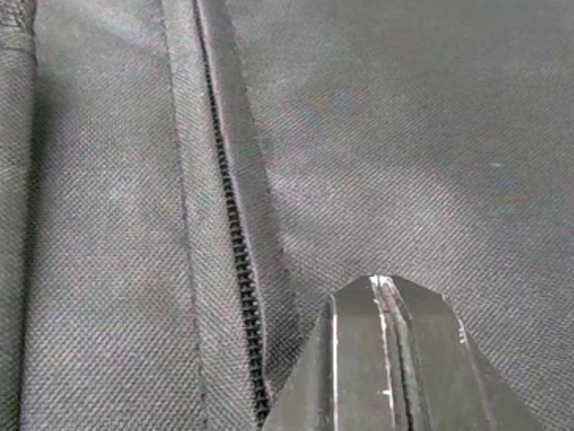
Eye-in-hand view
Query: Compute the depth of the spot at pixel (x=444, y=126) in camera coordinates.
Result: I'd say 0.152 meters.
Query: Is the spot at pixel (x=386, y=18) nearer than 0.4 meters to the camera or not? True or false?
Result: True
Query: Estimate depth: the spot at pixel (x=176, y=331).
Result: Close to 0.107 meters.
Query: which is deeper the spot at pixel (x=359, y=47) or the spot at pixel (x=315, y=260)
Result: The spot at pixel (x=359, y=47) sits farther back.
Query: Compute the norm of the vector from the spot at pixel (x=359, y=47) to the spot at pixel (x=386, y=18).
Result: Roughly 0.021 meters.
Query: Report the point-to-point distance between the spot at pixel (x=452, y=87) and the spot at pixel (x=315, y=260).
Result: Straight line: 0.075 meters.
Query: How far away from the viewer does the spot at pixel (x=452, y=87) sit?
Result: I'd estimate 0.165 meters.
